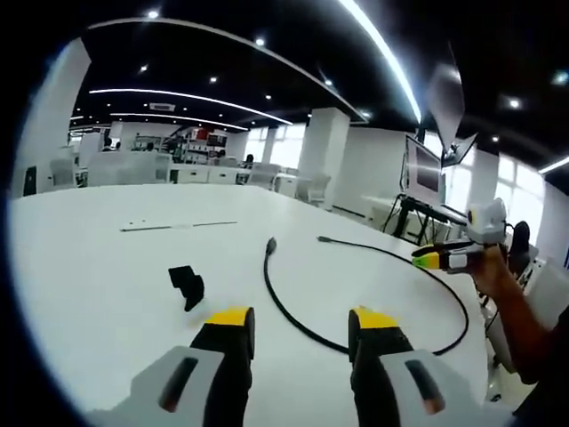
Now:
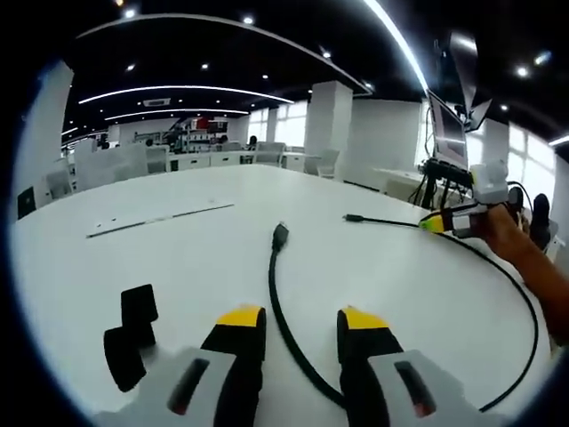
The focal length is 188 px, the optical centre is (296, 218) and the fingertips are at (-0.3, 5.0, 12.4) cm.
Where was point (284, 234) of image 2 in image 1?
[273, 245]
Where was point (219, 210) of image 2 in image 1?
[223, 225]
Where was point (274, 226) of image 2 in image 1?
[266, 240]
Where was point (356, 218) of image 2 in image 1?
[325, 238]
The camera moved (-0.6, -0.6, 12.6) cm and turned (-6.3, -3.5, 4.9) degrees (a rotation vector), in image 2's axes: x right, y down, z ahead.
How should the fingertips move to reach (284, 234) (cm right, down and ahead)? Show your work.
Same point in image 1: (273, 245)
Lens distortion: too large to triangulate
Estimated depth ≈ 22.9 cm
Right of the camera = (x - centre x) · depth / focal length = (284 - 296) · 22.9 / 188 = -1.5 cm
Down from the camera = (y - centre y) · depth / focal length = (234 - 218) · 22.9 / 188 = 1.9 cm
Offset = (right, down, depth) - fingertips = (-1.5, 1.9, 22.9) - (-0.3, 5.0, 12.4) = (-1.2, -3.1, 10.5) cm
Between the fingers? no
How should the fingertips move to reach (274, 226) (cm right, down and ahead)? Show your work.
Same point in image 1: (266, 240)
Lens distortion: small
With the camera's turn undone = (266, 240) rotated by (6.3, 3.5, -4.9) degrees = (279, 221)
Parallax in x = 279 - 274 = 5 px, too small to triangulate
Estimated depth ≈ 26.9 cm
Right of the camera ≈ -3.3 cm
Down from the camera ≈ 1.1 cm
Offset = (right, down, depth) - fingertips = (-3.3, 1.1, 26.9) - (-0.3, 5.0, 12.4) = (-3.0, -3.9, 14.5) cm
Between the fingers? no
